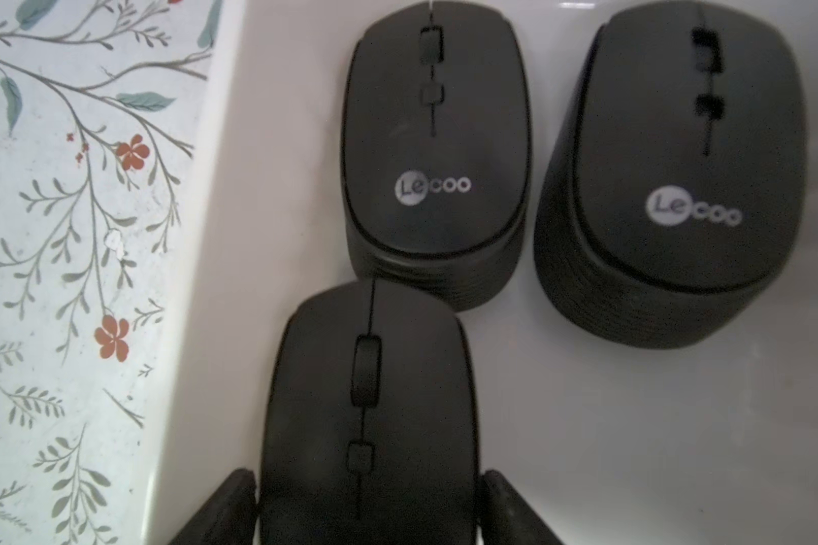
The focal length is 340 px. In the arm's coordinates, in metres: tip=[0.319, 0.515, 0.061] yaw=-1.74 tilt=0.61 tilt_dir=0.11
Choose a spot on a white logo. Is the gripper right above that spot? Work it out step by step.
White logo: at (670, 206)
Spot straight below the gripper: (368, 493)
Error right in the image ≈ 0.080 m
Error up in the image ≈ 0.073 m
Image right, in the arm's axes = (cos(yaw), sin(yaw)) = (cos(-1.74), sin(-1.74)) = (-0.168, -0.986)
Image up, in the arm's axes = (-sin(yaw), cos(yaw)) = (0.986, -0.168)
Move = error right * image right + error up * image up = 0.080 * (-0.168, -0.986) + 0.073 * (0.986, -0.168) = (0.059, -0.091) m
Target = tip + move = (0.319, 0.515) + (0.059, -0.091) = (0.378, 0.424) m
Distance to move = sqrt(0.059^2 + (-0.091)^2) = 0.108 m
Lined up (within 0.02 m)? 0.108 >= 0.02, so no
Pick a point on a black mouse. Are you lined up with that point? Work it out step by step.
Black mouse: at (436, 104)
Spot straight below the gripper: (368, 493)
Error right in the image ≈ 0.020 m
Error up in the image ≈ 0.106 m
Image right, in the arm's axes = (cos(yaw), sin(yaw)) = (cos(-1.74), sin(-1.74)) = (-0.168, -0.986)
Image up, in the arm's axes = (-sin(yaw), cos(yaw)) = (0.986, -0.168)
Move = error right * image right + error up * image up = 0.020 * (-0.168, -0.986) + 0.106 * (0.986, -0.168) = (0.101, -0.038) m
Target = tip + move = (0.319, 0.515) + (0.101, -0.038) = (0.420, 0.477) m
Distance to move = sqrt(0.101^2 + (-0.038)^2) = 0.108 m
Lined up (within 0.02 m)? 0.108 >= 0.02, so no
